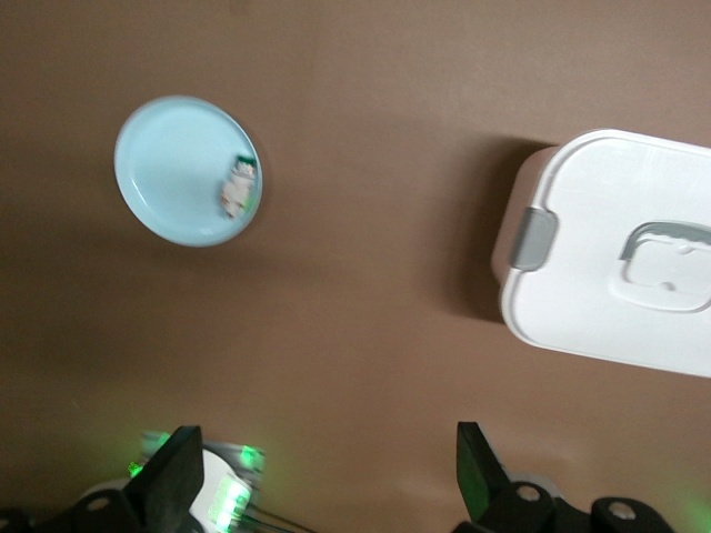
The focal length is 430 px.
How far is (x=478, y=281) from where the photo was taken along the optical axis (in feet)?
2.017

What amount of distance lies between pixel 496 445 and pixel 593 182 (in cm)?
47.2

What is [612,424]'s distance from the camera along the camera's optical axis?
69.5cm

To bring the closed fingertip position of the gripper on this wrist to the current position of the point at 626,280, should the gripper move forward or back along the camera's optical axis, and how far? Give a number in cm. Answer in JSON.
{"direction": "forward", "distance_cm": 28.9}

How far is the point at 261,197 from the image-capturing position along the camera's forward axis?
574 millimetres

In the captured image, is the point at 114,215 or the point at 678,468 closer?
the point at 114,215

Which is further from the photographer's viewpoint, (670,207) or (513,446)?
(513,446)

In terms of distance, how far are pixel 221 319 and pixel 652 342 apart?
0.551 m

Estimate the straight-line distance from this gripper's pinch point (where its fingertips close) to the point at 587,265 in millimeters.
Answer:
384

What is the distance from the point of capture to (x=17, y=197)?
1.872ft

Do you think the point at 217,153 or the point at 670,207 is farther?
the point at 217,153

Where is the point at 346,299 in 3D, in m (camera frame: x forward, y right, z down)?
(0.623, -0.019, 0.040)

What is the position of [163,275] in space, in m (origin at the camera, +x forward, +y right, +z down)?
(0.609, -0.277, 0.007)

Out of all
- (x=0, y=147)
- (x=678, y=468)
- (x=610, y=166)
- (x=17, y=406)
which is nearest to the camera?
(x=610, y=166)

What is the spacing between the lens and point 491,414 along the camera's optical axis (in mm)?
688

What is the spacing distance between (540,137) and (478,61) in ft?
0.410

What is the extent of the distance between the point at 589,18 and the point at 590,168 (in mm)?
226

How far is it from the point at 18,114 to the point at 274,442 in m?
0.583

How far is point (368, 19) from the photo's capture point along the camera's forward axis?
0.507m

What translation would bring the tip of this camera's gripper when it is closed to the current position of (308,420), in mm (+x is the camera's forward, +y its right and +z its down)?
(525, -71, 177)

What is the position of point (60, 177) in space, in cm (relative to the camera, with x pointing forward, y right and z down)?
(56.3, -39.4, -12.4)

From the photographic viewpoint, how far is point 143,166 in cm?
55.6

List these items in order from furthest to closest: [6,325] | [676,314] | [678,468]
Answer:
1. [678,468]
2. [6,325]
3. [676,314]

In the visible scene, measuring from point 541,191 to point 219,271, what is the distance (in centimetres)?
42.7

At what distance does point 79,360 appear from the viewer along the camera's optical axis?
652 mm

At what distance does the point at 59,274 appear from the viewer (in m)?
0.607

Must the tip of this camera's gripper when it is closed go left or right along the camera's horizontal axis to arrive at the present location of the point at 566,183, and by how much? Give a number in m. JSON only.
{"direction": "right", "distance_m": 0.215}
